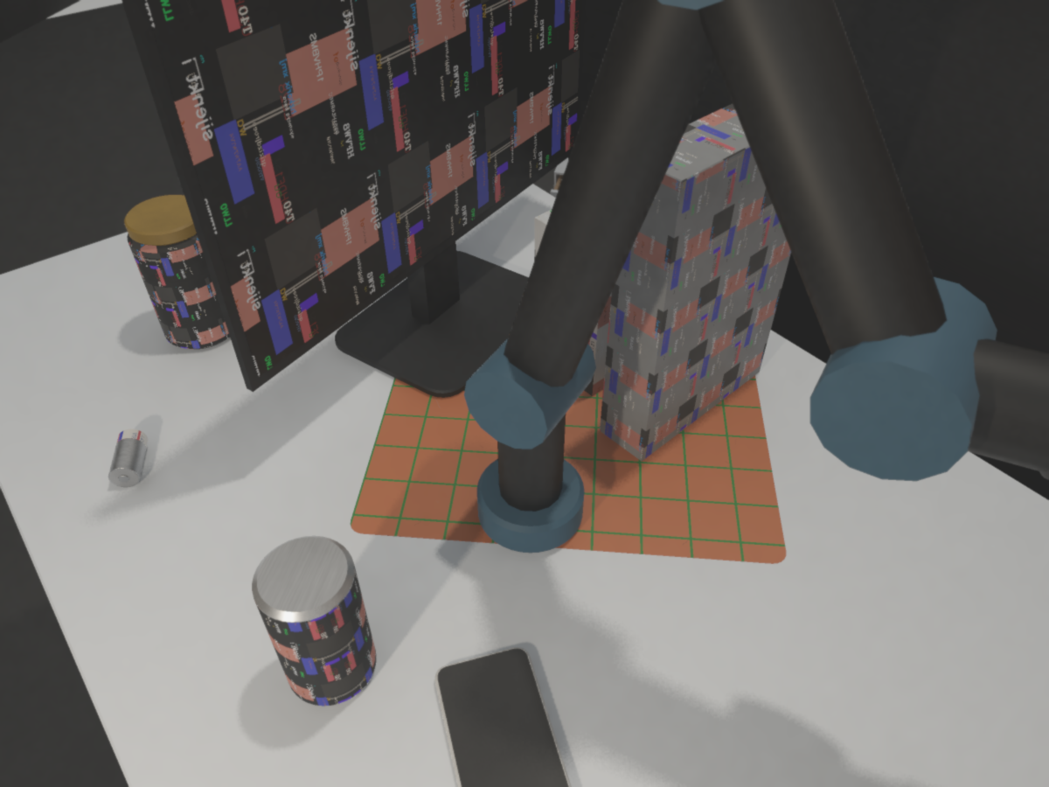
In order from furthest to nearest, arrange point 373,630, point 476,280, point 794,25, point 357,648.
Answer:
point 476,280, point 373,630, point 357,648, point 794,25

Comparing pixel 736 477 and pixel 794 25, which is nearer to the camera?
pixel 794 25

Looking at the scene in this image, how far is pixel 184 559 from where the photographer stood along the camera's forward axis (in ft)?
2.240

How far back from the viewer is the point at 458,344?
0.872 meters

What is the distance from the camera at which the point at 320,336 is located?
2.410ft

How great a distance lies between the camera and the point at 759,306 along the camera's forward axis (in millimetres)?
764

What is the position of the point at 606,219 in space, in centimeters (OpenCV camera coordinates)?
(4.6, -9.7, 45.6)

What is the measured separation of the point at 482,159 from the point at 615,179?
436 millimetres

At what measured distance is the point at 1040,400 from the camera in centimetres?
36.0

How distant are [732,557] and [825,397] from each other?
0.330 m

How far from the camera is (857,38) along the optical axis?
0.978m

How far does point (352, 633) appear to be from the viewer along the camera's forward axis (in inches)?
21.55

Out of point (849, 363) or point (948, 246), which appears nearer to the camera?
point (849, 363)

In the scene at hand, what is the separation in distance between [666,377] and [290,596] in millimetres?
361

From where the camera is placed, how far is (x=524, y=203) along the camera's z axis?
1.105 metres

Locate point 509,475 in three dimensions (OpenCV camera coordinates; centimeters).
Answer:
(-1.2, 6.6, 65.3)

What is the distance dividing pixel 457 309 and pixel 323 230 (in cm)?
25.4
